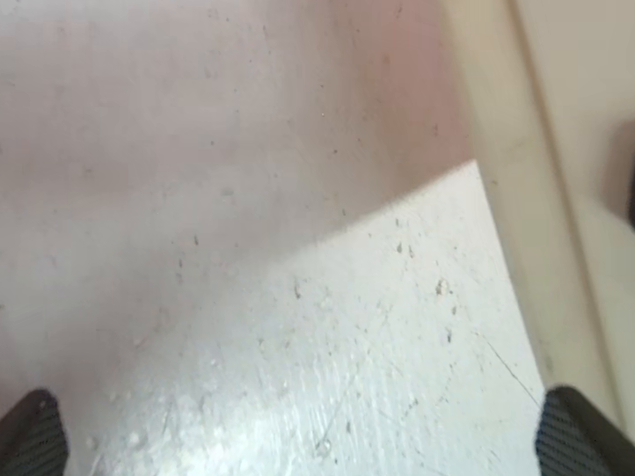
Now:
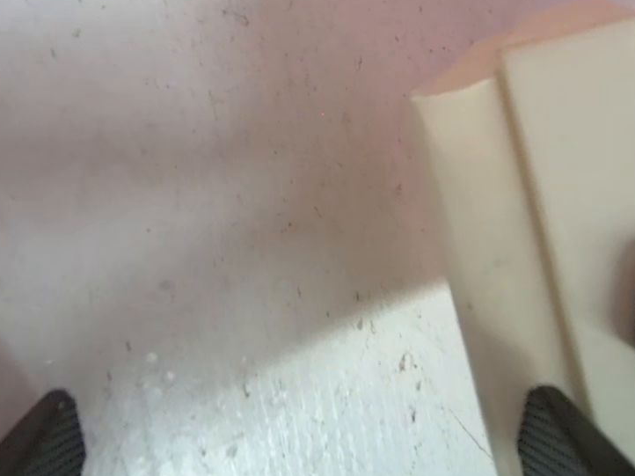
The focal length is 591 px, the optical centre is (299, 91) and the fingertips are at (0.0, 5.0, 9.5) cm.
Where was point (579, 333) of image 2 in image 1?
[579, 208]
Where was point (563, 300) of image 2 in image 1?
[564, 178]
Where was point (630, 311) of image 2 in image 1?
[623, 186]
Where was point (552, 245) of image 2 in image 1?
[553, 127]
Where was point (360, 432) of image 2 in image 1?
[398, 341]
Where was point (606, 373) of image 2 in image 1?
[603, 245]
